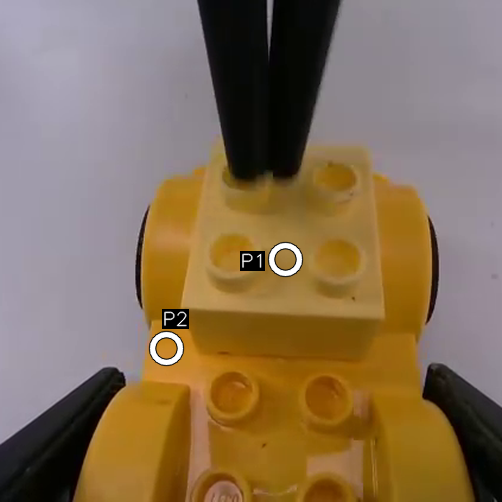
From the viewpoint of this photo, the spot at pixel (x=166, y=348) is 3.5 inches away.
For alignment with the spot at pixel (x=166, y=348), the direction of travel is left.
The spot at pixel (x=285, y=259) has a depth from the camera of 3.0 inches.
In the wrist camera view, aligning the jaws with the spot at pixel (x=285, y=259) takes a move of 0.1 inches right and 1.3 inches up.
